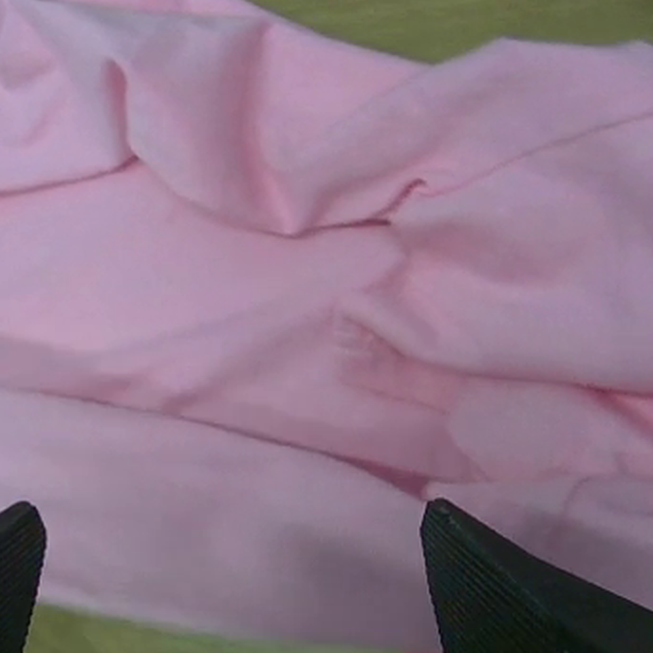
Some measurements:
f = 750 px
Q1. Say whether the pink cloth at pixel (272, 302) is less than 10 inches from the pincer tips. Return a boolean.
A1. True

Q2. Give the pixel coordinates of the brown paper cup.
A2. No brown paper cup in this image.

